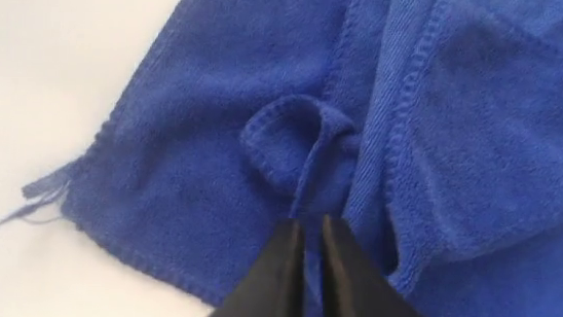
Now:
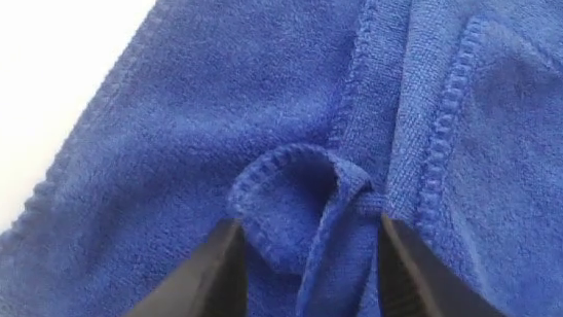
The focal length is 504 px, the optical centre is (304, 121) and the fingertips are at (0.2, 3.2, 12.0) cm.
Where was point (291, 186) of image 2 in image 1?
[290, 129]
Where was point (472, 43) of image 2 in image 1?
[439, 14]
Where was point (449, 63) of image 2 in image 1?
[419, 30]
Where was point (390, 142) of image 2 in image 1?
[370, 95]
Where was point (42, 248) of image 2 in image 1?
[107, 169]
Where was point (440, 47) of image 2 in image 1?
[412, 18]
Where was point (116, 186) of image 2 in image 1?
[159, 125]
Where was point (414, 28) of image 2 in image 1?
[393, 2]
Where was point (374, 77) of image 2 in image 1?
[360, 43]
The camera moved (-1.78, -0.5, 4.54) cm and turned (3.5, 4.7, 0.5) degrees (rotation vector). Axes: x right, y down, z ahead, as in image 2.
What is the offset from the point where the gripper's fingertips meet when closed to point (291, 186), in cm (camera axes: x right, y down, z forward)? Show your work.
In image 1: (290, 129)
Lens distortion: small
With the camera's turn undone = (290, 129) rotated by (-3.5, -4.7, -0.5) degrees = (249, 160)
Disparity in x = 249 − 291 = -42 px
Pixels from centre = 249 − 304 = -55 px
Depth = (focal length × move right − pixels from centre × move ahead) ÷ disparity = (504 × (-1.78) − (-55) × 4.54) ÷ (-42) = (-897.12 − (-249.7)) ÷ (-42) = -647.42 ÷ (-42) = 15.4 cm
Right of the camera = (x − centre x) × depth ÷ focal length = (291 − 304) × 15.4 ÷ 504 = -0.4 cm
Down from the camera = (y − centre y) × depth ÷ focal length = (186 − 121) × 15.4 ÷ 504 = 2.0 cm
From the fingertips = (right, down, depth) − fingertips = (-0.4, 2.0, 15.4) − (0.2, 3.2, 12.0) = (-0.6, -1.2, 3.4) cm
Between the fingers? no
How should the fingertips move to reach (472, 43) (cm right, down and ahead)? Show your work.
In image 1: (439, 14)
Lens distortion: small
With the camera's turn undone = (439, 14) rotated by (-3.5, -4.7, -0.5) degrees = (394, 46)
Disparity in x = 394 − 472 = -78 px
Pixels from centre = 394 − 304 = 90 px
Depth = (focal length × move right − pixels from centre × move ahead) ÷ disparity = (504 × (-1.78) − 90 × 4.54) ÷ (-78) = (-897.12 − 408.6) ÷ (-78) = -1305.72 ÷ (-78) = 16.7 cm
Right of the camera = (x − centre x) × depth ÷ focal length = (472 − 304) × 16.7 ÷ 504 = 5.6 cm
Down from the camera = (y − centre y) × depth ÷ focal length = (43 − 121) × 16.7 ÷ 504 = -2.6 cm
From the fingertips = (right, down, depth) − fingertips = (5.6, -2.6, 16.7) − (0.2, 3.2, 12.0) = (5.4, -5.8, 4.7) cm
Between the fingers? no
